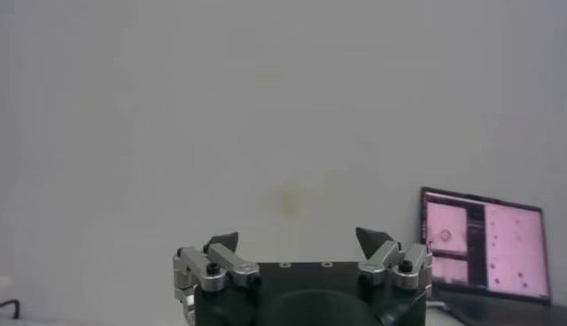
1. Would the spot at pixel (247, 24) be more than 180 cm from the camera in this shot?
No.
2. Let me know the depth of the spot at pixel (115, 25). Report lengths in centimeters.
70.0 cm.
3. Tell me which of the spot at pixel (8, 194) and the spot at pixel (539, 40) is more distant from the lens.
The spot at pixel (539, 40).
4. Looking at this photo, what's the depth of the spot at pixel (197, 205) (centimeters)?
67.4 cm.
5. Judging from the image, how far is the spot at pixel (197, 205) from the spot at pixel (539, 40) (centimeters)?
108.9 cm.
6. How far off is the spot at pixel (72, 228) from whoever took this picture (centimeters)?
63.1 cm.
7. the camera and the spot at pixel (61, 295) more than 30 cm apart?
Yes.
